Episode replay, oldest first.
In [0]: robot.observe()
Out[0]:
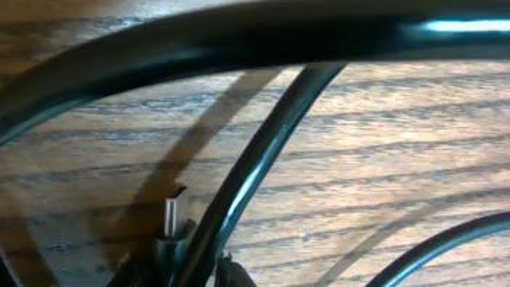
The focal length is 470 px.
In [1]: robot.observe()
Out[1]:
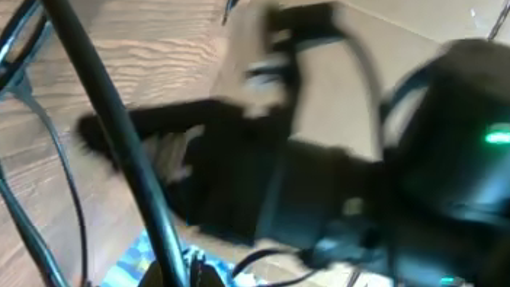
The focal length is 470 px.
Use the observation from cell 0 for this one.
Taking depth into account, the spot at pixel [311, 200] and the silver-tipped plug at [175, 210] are 3.1 cm apart.
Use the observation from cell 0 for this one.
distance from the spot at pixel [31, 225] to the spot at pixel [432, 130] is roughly 8.6 cm
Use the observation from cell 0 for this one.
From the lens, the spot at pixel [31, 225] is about 8.1 cm away.
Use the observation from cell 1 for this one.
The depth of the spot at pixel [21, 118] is 25.3 cm.
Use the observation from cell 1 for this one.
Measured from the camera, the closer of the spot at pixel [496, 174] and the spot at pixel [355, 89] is the spot at pixel [496, 174].
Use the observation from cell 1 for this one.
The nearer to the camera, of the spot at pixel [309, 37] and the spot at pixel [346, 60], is the spot at pixel [309, 37].
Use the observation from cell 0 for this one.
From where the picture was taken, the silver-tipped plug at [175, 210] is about 9.0 cm away.
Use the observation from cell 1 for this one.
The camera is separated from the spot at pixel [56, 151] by 32.4 cm.
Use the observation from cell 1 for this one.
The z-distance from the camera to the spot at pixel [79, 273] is 56.1 cm.
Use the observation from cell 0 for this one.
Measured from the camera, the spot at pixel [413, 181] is 11.5 cm away.
